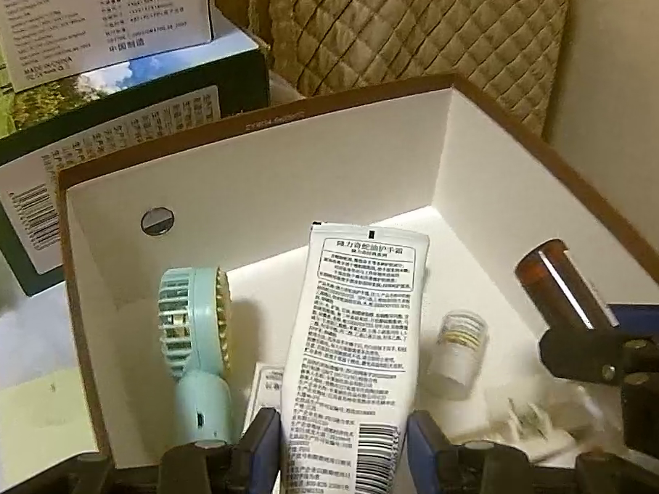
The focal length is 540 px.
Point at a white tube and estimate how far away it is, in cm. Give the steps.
Pixel: (350, 371)
Edge pixels: (282, 392), (411, 403)
Size in the image = sqrt((411 - 282)^2 + (403 - 392)^2) = 129 px
Physical size ≈ 3.7 cm
Distance from the camera = focal length * physical size / size in the image = 540 * 3.7 / 129 = 15.5 cm
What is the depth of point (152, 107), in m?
0.29
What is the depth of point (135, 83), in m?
0.28
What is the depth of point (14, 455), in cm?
26.2
